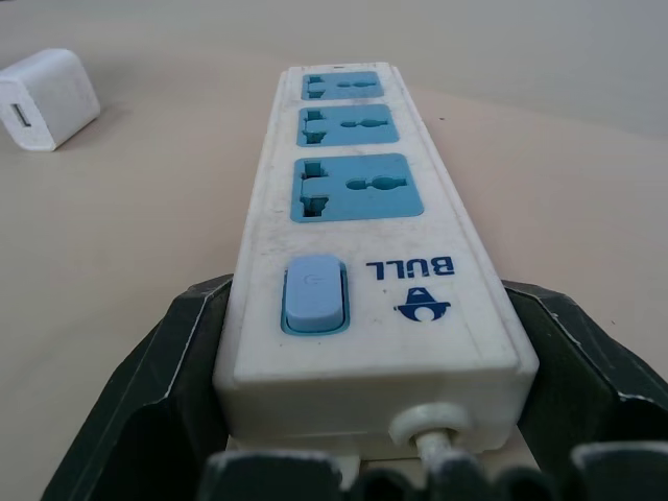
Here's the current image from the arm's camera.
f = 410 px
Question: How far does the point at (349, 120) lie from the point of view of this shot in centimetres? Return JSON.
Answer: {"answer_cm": 13.9}

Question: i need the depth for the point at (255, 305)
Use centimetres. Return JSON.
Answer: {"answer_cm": 7.7}

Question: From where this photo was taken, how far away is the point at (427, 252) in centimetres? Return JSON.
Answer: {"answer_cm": 8.5}

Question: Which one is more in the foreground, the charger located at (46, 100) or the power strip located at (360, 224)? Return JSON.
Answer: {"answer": "power strip"}

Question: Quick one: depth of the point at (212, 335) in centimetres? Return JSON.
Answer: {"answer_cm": 7.2}

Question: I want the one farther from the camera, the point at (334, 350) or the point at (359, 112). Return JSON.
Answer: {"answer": "point at (359, 112)"}

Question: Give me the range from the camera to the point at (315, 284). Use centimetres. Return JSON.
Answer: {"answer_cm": 7.6}

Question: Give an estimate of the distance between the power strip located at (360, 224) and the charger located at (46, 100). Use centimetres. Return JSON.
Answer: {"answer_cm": 20.1}

